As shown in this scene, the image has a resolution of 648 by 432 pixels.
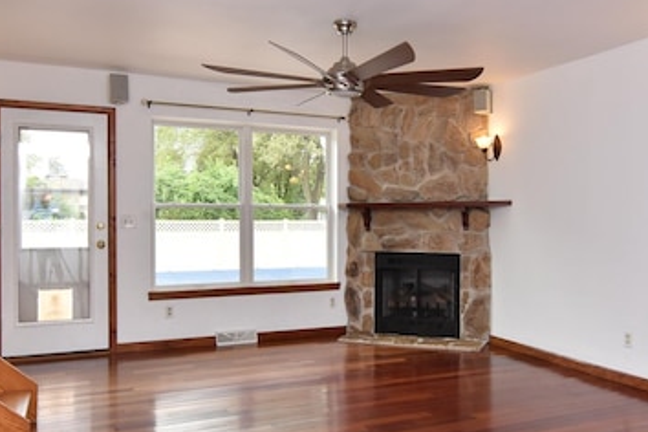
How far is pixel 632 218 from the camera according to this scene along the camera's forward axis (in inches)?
179

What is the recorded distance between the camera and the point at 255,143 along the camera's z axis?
20.7ft

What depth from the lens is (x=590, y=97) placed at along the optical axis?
4.91m

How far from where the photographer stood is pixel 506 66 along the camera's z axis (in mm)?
5304

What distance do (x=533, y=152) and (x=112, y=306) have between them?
397cm

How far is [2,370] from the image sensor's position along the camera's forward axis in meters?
3.87

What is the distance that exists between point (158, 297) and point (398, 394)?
8.45 feet

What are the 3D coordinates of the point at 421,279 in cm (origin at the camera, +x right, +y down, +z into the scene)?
(99, 64, 633)

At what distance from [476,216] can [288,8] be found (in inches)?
122

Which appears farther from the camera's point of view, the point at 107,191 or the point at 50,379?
the point at 107,191

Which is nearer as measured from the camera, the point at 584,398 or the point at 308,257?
the point at 584,398

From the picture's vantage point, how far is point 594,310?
4878 millimetres

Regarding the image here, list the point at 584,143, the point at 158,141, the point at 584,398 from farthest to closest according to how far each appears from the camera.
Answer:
1. the point at 158,141
2. the point at 584,143
3. the point at 584,398

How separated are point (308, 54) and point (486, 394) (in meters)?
2.83

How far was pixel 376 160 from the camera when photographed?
641 cm

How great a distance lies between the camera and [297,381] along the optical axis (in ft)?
15.3

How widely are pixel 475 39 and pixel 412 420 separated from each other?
2.65 meters

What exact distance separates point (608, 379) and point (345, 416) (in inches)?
85.6

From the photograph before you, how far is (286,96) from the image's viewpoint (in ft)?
20.4

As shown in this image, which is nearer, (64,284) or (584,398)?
(584,398)

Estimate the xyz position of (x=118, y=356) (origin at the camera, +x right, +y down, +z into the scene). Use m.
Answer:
(-1.77, 1.22, 5.59)

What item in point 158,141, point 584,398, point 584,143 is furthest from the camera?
point 158,141

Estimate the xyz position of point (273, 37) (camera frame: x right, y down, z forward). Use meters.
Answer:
(-0.34, -1.24, 4.47)
